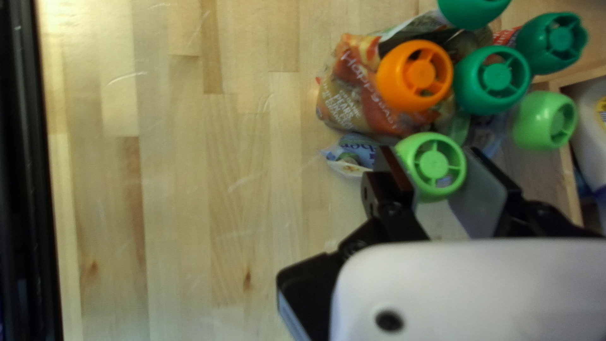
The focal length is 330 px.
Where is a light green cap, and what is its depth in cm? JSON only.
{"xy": [433, 165], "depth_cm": 15.1}
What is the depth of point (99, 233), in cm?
28.8
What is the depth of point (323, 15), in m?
0.30
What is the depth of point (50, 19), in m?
0.27
